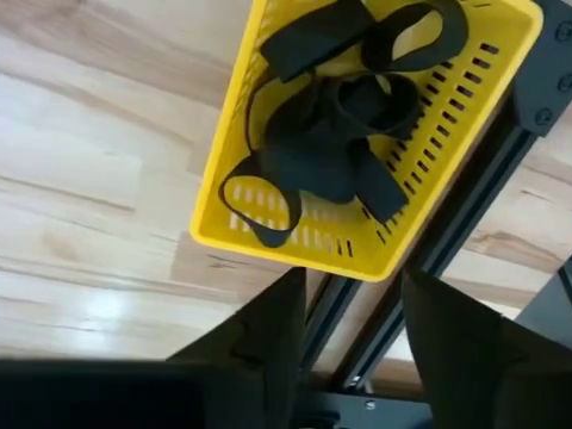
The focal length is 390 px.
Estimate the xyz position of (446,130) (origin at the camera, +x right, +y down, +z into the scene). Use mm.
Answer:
(81, -42, 190)

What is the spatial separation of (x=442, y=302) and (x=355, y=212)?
0.169 m

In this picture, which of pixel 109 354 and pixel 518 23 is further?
pixel 109 354

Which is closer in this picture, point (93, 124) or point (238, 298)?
point (93, 124)

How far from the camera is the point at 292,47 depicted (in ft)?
0.555

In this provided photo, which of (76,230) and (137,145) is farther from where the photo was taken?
(76,230)

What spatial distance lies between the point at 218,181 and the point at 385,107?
9.2 centimetres

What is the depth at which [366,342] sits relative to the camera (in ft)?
1.041

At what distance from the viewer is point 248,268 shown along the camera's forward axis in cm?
28.4

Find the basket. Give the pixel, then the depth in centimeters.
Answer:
(294, 228), 22.3 centimeters

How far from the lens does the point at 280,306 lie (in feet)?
0.261

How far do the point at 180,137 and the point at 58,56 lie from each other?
0.223 ft

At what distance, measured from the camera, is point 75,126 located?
22.1cm

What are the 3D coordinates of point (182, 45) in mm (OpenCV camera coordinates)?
(-52, -86, 202)

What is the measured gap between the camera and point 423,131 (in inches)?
8.07

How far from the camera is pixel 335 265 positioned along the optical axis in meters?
0.214

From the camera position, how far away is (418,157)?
0.675ft

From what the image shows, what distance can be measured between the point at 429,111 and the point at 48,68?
7.78 inches
